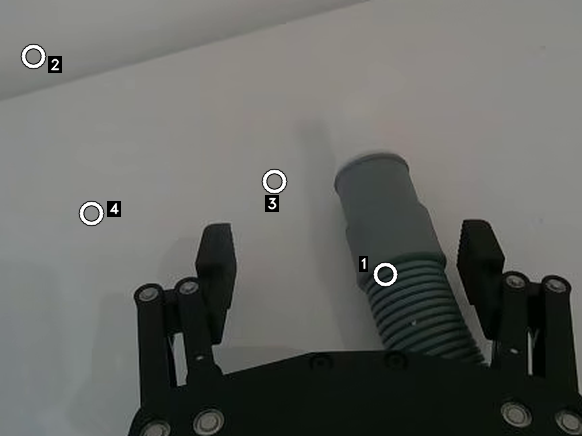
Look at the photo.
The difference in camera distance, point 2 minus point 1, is 12.8 cm.
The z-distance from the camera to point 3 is 22.0 cm.
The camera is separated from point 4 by 22.3 cm.
